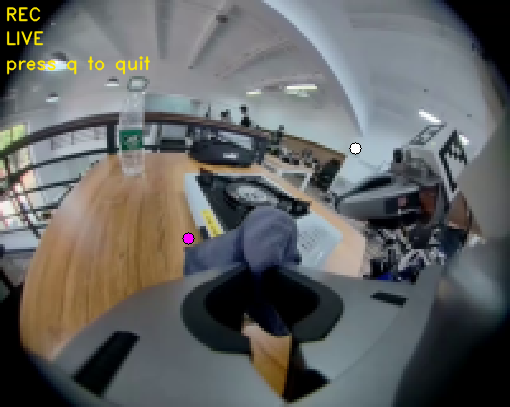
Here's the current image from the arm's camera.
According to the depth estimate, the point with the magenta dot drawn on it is 0.7 feet from the camera.
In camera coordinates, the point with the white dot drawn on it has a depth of 9.5 feet.
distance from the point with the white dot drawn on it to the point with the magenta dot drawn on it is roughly 14.9 feet
